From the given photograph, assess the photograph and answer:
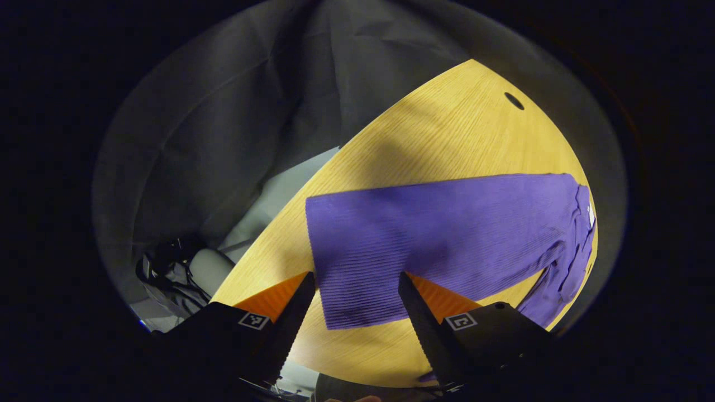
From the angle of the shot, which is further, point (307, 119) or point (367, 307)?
point (307, 119)

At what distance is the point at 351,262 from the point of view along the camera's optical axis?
131 millimetres

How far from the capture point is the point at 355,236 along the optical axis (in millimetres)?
135

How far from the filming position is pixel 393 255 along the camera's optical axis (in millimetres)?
133

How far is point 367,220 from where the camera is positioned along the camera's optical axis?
0.14m

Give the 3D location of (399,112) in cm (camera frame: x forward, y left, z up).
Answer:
(15.8, -4.3, 10.8)

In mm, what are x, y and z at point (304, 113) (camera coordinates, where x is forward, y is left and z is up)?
(570, 198, 388)

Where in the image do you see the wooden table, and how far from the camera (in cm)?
[447, 134], 15.7 cm

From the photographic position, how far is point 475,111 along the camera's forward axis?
0.552ft

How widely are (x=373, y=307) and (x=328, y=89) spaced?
736mm

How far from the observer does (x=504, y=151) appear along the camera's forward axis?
0.513ft

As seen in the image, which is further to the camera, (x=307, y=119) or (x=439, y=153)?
(x=307, y=119)

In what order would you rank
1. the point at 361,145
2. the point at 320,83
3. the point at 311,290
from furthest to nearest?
the point at 320,83, the point at 361,145, the point at 311,290

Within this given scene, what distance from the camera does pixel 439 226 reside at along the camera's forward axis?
13.8cm

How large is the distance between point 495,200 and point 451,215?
2.48 inches

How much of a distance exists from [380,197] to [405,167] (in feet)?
0.13

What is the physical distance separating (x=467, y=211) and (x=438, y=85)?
19.4cm

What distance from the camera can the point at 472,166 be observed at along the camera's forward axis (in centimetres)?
15.0
